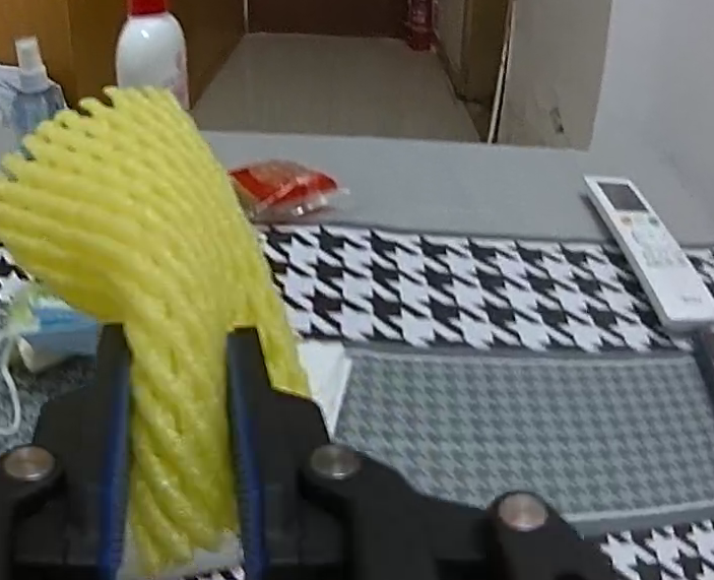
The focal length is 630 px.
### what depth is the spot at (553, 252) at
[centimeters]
44.4 cm

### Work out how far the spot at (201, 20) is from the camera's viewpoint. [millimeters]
2582 mm

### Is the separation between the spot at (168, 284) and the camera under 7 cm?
nope

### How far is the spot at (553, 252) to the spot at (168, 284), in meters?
0.381 m

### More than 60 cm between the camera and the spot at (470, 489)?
nope

